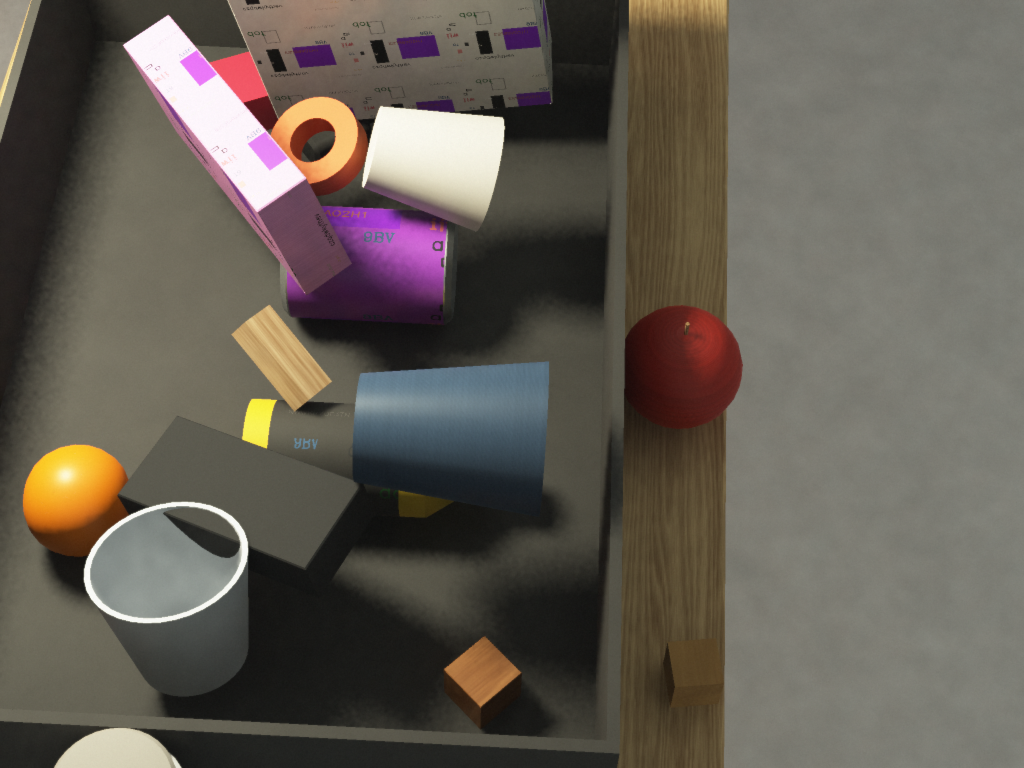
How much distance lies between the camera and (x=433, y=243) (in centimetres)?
109.5

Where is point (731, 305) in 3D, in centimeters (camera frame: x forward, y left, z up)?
(207.4, -26.5, 9.5)

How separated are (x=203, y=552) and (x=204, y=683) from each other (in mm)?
75

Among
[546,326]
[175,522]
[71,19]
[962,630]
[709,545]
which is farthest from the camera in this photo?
[962,630]

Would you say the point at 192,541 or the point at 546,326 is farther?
the point at 546,326

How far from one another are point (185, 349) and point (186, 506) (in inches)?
7.72

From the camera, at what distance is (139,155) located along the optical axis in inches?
48.40

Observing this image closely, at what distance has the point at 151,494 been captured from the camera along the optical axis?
0.975 metres

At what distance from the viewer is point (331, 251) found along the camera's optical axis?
3.456 ft

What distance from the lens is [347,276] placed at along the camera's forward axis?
1.095 meters

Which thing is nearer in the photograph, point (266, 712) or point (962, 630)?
point (266, 712)

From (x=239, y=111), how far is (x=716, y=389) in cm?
33.7

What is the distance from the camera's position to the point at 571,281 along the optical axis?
1173 mm

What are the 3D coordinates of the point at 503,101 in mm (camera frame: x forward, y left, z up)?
(1190, 6, 196)

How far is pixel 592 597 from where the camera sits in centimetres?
103.7

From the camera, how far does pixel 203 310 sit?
1.153 m

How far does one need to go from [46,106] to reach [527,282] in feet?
1.148
